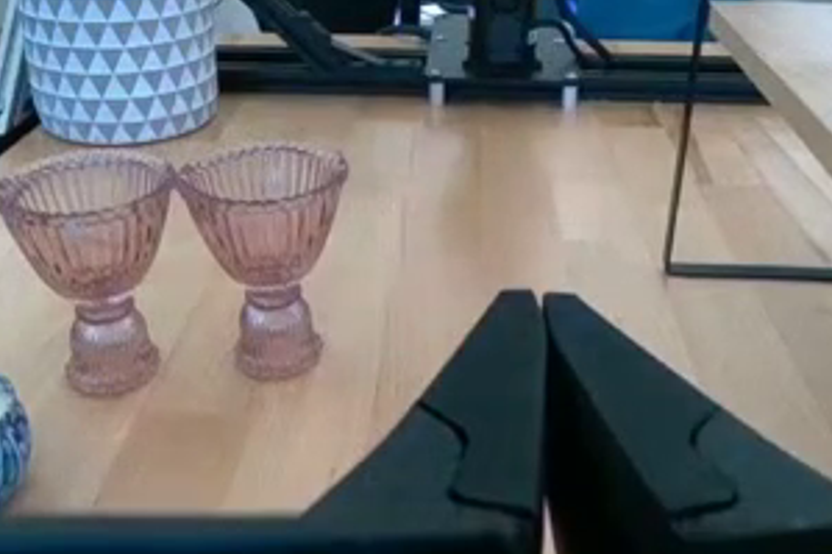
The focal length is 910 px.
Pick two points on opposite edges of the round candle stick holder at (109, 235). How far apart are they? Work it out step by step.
True size ≈ 9.8 cm
Edge pixels: (70, 155), (158, 366)
Apparent size = sqrt((158 - 70)^2 + (366 - 155)^2) = 229 px
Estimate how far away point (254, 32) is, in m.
0.789
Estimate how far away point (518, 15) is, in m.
0.728
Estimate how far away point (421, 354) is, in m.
0.412
